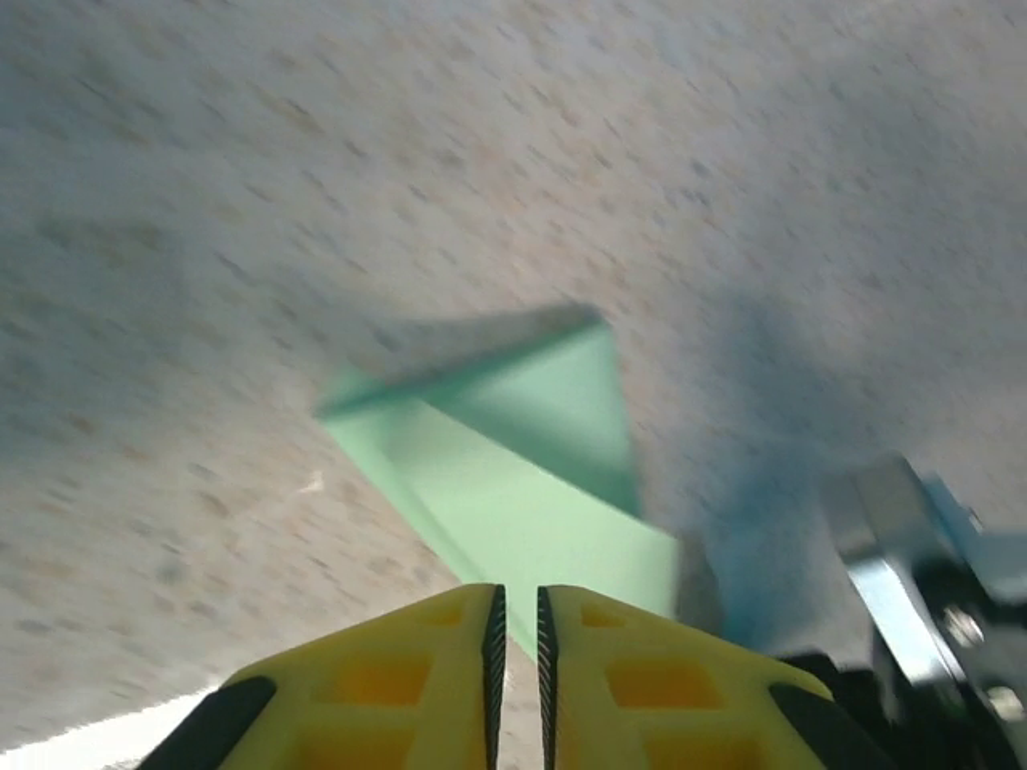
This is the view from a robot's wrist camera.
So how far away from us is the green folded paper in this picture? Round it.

16 cm.

